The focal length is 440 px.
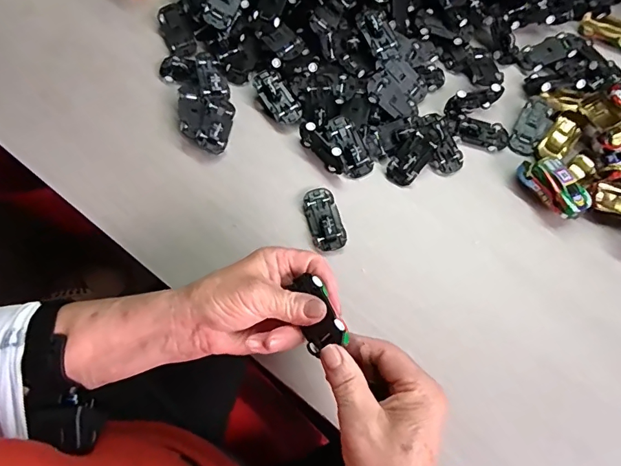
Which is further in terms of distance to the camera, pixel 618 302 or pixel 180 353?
pixel 618 302

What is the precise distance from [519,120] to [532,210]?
0.10 metres

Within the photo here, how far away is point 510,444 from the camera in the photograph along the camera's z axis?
370mm

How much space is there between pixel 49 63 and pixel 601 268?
62.1 centimetres

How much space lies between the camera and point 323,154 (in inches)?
18.09

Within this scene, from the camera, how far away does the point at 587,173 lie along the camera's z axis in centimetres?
45.6

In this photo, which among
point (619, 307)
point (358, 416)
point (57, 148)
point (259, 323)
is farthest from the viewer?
point (57, 148)

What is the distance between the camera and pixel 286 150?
0.46 m

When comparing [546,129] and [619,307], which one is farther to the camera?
[546,129]

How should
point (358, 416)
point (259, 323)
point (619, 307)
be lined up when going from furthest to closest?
point (619, 307) → point (259, 323) → point (358, 416)

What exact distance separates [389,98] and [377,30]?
75 mm

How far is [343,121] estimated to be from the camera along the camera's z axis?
455 mm

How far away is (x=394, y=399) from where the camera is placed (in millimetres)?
274

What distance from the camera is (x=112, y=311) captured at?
33.0 centimetres

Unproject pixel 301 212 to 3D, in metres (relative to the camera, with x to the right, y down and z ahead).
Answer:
(-0.009, -0.020, 0.438)

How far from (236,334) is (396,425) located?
0.13 m

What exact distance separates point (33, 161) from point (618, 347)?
1.932 feet

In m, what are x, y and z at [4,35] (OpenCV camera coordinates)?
(-0.356, -0.230, 0.516)

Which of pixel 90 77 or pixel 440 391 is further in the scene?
pixel 90 77

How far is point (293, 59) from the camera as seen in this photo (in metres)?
0.46

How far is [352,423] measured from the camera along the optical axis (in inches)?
10.41

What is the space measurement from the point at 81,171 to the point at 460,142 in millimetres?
394

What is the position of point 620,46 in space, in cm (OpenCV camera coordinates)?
(35.9, -21.6, 51.4)
